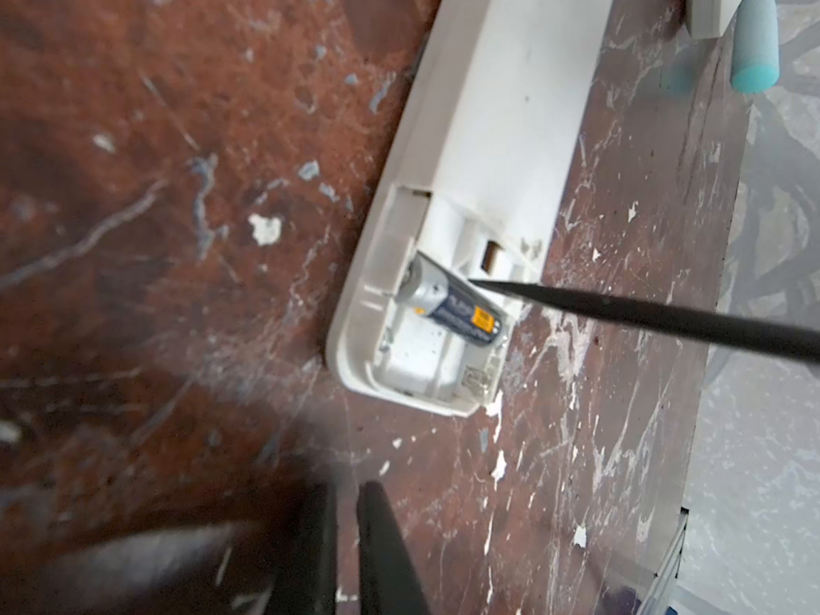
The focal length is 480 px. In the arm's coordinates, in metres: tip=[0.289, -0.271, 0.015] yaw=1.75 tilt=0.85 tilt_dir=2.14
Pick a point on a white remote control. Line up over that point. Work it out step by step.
White remote control: at (503, 72)
Where the gripper would land: (323, 500)
Gap right in the picture ~ 0.035 m
Gap up in the picture ~ 0.080 m
Picture right, in the arm's axes = (cos(yaw), sin(yaw)) = (cos(1.75), sin(1.75)) = (-0.178, 0.984)
Picture up, in the arm's axes = (-sin(yaw), cos(yaw)) = (-0.984, -0.178)
Move = gap right * picture right + gap up * picture up = 0.035 * (-0.178, 0.984) + 0.080 * (-0.984, -0.178) = (-0.085, 0.020) m
Goal = tip + move = (0.289, -0.271) + (-0.085, 0.020) = (0.204, -0.251) m
Distance to move = sqrt((-0.085)**2 + 0.020**2) = 0.087 m
Lined up to begin with (within 0.02 m)? 0.087 >= 0.02, so no
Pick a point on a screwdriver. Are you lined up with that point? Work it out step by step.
Screwdriver: at (739, 330)
Where the gripper would land: (323, 500)
Gap right in the picture ~ 0.024 m
Gap up in the picture ~ 0.042 m
Picture right, in the arm's axes = (cos(yaw), sin(yaw)) = (cos(1.75), sin(1.75)) = (-0.178, 0.984)
Picture up, in the arm's axes = (-sin(yaw), cos(yaw)) = (-0.984, -0.178)
Move = gap right * picture right + gap up * picture up = 0.024 * (-0.178, 0.984) + 0.042 * (-0.984, -0.178) = (-0.046, 0.016) m
Goal = tip + move = (0.289, -0.271) + (-0.046, 0.016) = (0.243, -0.255) m
Distance to move = sqrt((-0.046)**2 + 0.016**2) = 0.049 m
Lined up (within 0.02 m)? 0.049 >= 0.02, so no
